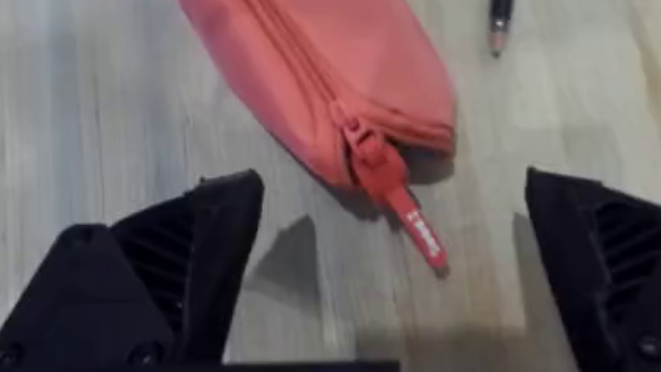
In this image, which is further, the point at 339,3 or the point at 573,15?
the point at 573,15

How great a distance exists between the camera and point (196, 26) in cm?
25.0

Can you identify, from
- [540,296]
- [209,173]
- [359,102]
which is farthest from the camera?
[209,173]

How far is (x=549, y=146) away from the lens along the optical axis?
0.270 m

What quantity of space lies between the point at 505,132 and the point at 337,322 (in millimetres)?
121

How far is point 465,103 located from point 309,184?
87 mm

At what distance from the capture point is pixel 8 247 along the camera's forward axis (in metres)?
0.306

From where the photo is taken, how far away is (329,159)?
0.213 meters

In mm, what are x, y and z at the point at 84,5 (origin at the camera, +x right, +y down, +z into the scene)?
(-130, -96, 317)

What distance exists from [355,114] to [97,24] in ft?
0.573

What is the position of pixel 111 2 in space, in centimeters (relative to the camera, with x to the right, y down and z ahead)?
(-11.5, -9.8, 31.4)

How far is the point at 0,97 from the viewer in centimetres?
31.7

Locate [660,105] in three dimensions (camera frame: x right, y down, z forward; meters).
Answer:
(0.160, -0.039, 0.264)

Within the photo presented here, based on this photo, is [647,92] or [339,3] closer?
[339,3]

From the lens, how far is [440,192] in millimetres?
276

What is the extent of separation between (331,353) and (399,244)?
0.193ft

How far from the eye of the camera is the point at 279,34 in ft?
0.717

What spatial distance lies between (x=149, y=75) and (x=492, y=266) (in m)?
0.197

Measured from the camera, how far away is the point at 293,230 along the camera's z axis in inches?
11.21

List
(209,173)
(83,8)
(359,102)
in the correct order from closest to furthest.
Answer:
(359,102) → (209,173) → (83,8)

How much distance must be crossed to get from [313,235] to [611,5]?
0.615ft

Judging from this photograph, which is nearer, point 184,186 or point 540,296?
point 540,296

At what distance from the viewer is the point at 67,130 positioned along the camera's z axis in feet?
1.014
